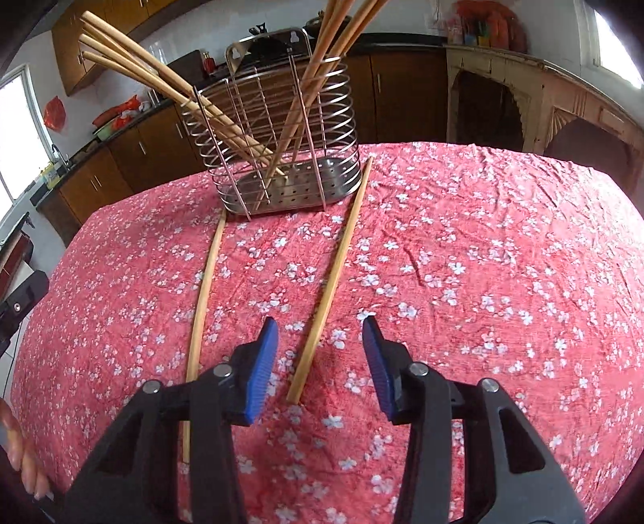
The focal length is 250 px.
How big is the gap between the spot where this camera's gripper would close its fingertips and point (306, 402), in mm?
43

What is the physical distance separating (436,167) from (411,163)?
0.101ft

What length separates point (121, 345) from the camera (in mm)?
161

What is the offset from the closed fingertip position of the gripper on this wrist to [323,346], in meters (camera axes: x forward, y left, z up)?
(0.014, 0.000, -0.014)

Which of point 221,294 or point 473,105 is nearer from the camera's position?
point 221,294

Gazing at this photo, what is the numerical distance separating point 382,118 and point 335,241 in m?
1.28

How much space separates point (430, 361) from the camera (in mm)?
124

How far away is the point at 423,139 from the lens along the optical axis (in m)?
1.23

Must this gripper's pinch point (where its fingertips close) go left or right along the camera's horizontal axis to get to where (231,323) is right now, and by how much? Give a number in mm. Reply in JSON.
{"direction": "left", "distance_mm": 64}

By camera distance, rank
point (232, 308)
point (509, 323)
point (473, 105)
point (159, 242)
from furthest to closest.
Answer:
point (473, 105)
point (159, 242)
point (232, 308)
point (509, 323)

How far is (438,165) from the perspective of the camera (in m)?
0.26

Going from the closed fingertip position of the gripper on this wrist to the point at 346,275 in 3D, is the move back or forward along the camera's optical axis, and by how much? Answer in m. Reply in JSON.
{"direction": "forward", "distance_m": 0.045}

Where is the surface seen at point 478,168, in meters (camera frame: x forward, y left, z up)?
(0.244, -0.194, 0.116)

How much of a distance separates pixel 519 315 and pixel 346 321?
0.12 m

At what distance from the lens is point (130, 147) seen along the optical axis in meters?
1.26

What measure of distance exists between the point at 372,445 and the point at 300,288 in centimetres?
11.3

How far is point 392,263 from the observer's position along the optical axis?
0.17 metres

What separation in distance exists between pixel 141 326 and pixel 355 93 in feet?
4.39

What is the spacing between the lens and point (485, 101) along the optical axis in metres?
0.85

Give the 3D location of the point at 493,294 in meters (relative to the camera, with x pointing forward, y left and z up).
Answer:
(0.141, -0.120, -0.022)

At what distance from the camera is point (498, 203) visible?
0.20 meters

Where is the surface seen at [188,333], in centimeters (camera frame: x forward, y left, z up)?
(16.2, 9.9, -5.3)

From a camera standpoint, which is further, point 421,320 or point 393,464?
point 421,320

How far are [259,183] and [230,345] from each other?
172 millimetres

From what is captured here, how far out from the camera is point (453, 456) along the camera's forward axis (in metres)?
0.09

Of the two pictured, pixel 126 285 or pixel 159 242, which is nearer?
pixel 126 285

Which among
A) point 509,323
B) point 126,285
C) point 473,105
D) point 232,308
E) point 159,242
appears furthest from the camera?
point 473,105
